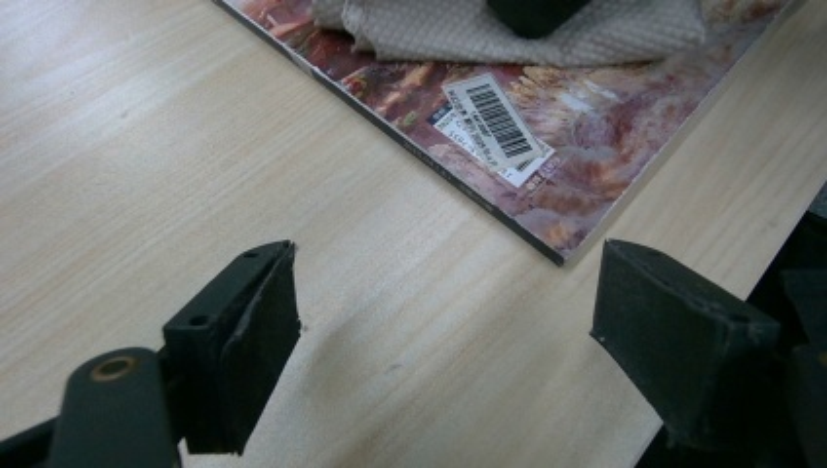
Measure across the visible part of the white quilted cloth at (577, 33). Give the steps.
Real span ≈ 13.0 cm
Edge pixels: (350, 33), (705, 33)
Apparent span = 705 − 350 = 355 px
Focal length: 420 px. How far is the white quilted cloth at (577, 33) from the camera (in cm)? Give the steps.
Distance from the camera = focal length × real span ÷ apparent span = 420 × 13.0 ÷ 355 = 15.4 cm
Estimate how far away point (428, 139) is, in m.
0.141
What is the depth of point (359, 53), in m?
0.159
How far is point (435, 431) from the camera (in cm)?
10.7
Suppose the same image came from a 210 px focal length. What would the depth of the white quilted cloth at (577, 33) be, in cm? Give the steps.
Distance from the camera = focal length × real span ÷ apparent span = 210 × 13.0 ÷ 355 = 7.7 cm
